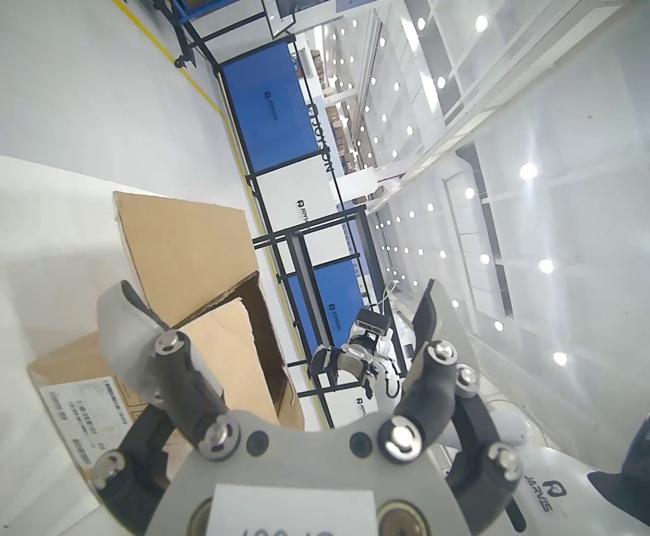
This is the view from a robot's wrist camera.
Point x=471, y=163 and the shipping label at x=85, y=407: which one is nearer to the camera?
the shipping label at x=85, y=407
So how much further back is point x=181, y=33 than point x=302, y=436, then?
201cm
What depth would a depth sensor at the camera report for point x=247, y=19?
240cm
